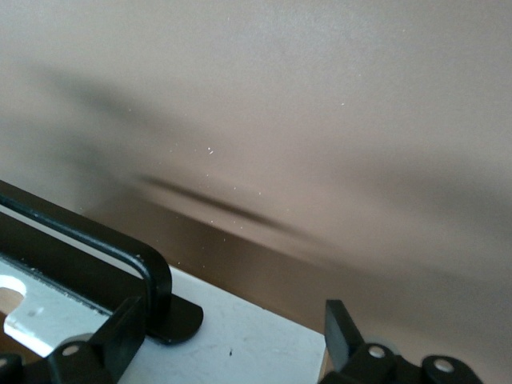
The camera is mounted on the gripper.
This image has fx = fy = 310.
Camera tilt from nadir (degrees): 27
